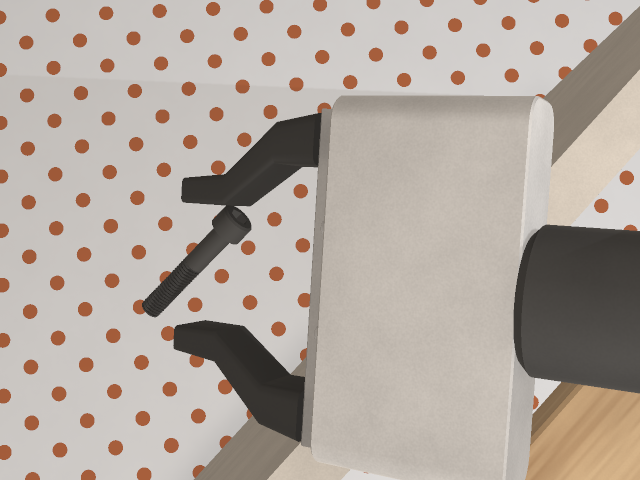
Say how far pixel x=477, y=176 is from the bolt located at x=221, y=234. Use centimeters. Reply in plain English. Around 9.6 cm.
What is the true 3D distance from pixel x=243, y=180 to pixel x=81, y=386? Use centimeters. Reply in plain English. 91.2 cm or so.
How much farther from the camera is pixel x=208, y=26 than the bolt located at x=221, y=234? Use centimeters. Reply in plain English. Just about 86.7 cm.
How far back from the lens is pixel x=469, y=120? Use centimeters. Reply in plain English. Its depth is about 25.0 cm.
What is the true 3D distance from pixel x=107, y=199 to pixel x=469, y=120? Use centimeters. Reply in plain English. Looks like 95.6 cm.
Can you tell how far pixel x=151, y=422 is from the camera? Use centimeters. Reply in plain English. Pixel x=151, y=422 sits about 112.5 cm away.
Find the depth of pixel x=81, y=386. Use centimeters. Reply in plain English. Roughly 112.9 cm.
